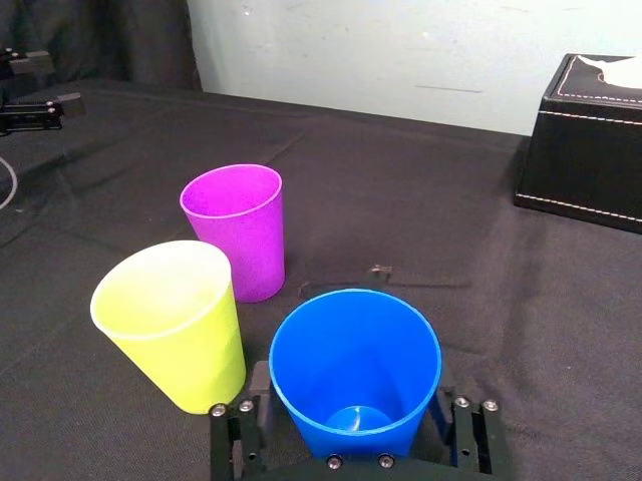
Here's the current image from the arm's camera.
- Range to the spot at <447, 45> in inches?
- 26.4 in
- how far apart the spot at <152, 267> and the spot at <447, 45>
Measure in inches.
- 25.9 in
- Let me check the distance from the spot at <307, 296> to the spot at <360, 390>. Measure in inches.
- 4.0 in
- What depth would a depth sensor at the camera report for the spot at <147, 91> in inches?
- 27.0 in
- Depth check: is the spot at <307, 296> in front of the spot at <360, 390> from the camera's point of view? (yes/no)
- no
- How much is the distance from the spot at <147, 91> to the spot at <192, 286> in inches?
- 23.7 in
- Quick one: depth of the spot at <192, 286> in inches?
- 8.5 in
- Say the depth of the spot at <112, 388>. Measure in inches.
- 9.3 in
